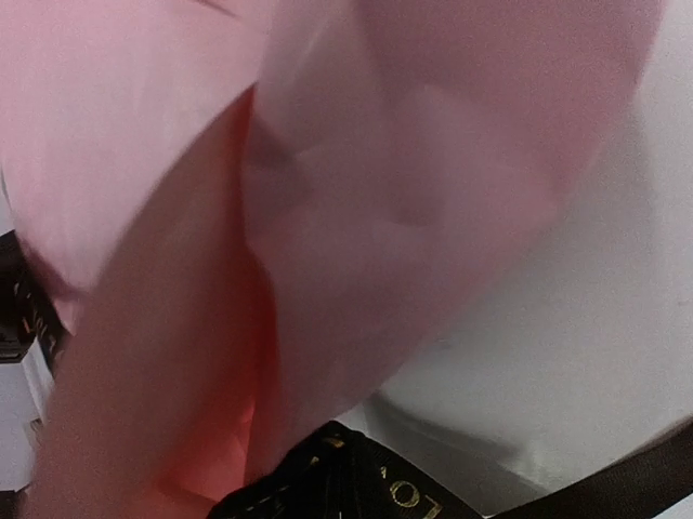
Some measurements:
<question>At what distance from the camera does the point at x=447, y=413 appear (inches)? Roughly is fine. Leave out the unit.</question>
<answer>4</answer>
<question>distance the point at x=336, y=203 and the point at x=447, y=413
(in inches) Roughly is fine. Leave out the unit.</question>
<answer>3</answer>
<question>The point at x=341, y=49 to the point at x=269, y=96, how far (inches)? Roughly is fine. Leave out the unit.</question>
<answer>1</answer>
<question>How far is the point at x=350, y=109 from me, looking through this camera (inches)? Roughly is fine. Leave out the unit.</question>
<answer>4</answer>
<question>Looking at this photo, what's the depth of the point at x=413, y=317 (inches)? Roughly is fine. Leave out the unit.</question>
<answer>4</answer>
